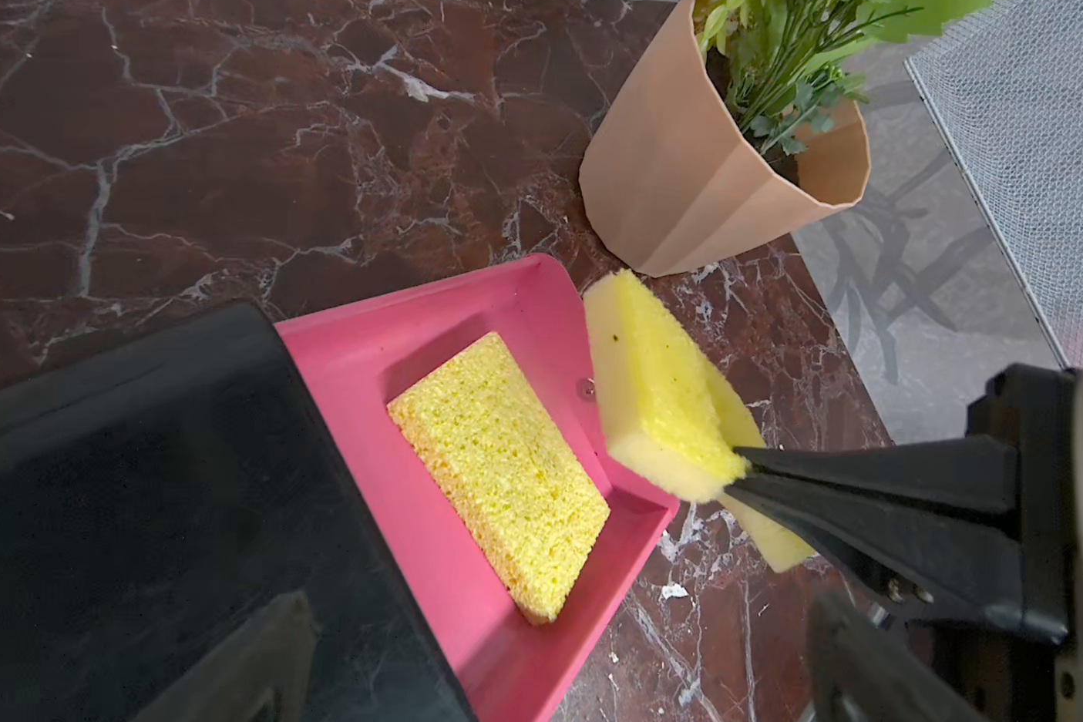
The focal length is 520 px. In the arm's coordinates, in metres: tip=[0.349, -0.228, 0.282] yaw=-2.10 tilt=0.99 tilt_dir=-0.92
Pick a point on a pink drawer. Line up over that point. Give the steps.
Pink drawer: at (379, 353)
Going straight down, the gripper lands at: (420, 598)
Offset right in the picture ≈ -0.011 m
Offset up in the picture ≈ 0.094 m
Picture right, in the arm's axes = (cos(yaw), sin(yaw)) = (cos(-2.10), sin(-2.10)) = (-0.505, -0.863)
Picture up, in the arm's axes = (-sin(yaw), cos(yaw)) = (0.863, -0.505)
Move = offset right · picture right + offset up · picture up = -0.011 · (-0.505, -0.863) + 0.094 · (0.863, -0.505) = (0.087, -0.038) m
New position = tip + move = (0.349, -0.228) + (0.087, -0.038) = (0.436, -0.266) m
Length of the move = √(0.087² + (-0.038)²) = 0.095 m
Already lined up (within 0.02 m)? 0.095 ≥ 0.02, so no
